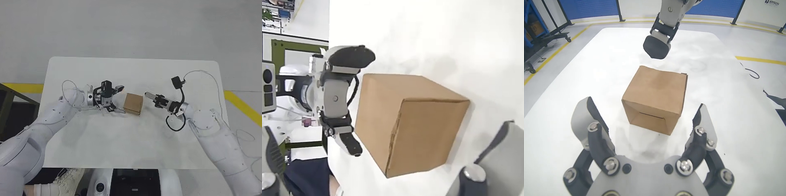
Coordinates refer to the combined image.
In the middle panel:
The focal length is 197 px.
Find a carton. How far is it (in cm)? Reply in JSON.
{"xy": [407, 121], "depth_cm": 17.3}
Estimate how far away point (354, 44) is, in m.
0.442
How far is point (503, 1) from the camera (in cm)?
15.6
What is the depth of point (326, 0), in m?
2.699
